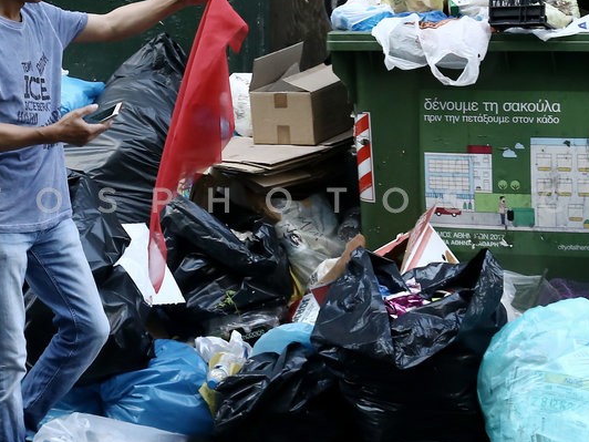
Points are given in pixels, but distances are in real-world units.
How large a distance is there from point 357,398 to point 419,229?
3.02 ft

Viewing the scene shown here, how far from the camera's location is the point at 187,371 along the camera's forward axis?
13.4 feet

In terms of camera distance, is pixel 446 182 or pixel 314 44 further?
pixel 314 44

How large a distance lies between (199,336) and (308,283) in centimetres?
48

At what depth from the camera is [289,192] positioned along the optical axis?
195 inches

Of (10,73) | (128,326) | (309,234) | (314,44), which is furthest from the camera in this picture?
(314,44)

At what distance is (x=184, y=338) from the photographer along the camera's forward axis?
460cm

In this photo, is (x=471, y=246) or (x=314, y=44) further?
(x=314, y=44)

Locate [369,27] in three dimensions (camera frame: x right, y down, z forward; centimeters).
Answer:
(27, -69, 458)

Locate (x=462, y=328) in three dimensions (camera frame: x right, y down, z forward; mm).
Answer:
(452, 289, 3458)

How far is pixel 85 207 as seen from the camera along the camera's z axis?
172 inches

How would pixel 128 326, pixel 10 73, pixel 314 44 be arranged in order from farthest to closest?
pixel 314 44 > pixel 128 326 > pixel 10 73

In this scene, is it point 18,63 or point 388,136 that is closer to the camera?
point 18,63

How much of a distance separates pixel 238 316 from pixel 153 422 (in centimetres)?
68

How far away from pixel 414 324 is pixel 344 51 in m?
1.40

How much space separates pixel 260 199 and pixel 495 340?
1.60 metres

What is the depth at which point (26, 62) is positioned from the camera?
11.1 ft

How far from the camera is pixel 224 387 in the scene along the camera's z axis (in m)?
3.84

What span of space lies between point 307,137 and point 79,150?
0.87 metres

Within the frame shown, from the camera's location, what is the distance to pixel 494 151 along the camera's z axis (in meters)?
4.42

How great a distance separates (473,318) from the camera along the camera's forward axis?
11.4 ft

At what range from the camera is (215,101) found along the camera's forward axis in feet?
12.9

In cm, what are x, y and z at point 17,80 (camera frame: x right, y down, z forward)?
(-72, -37, 336)
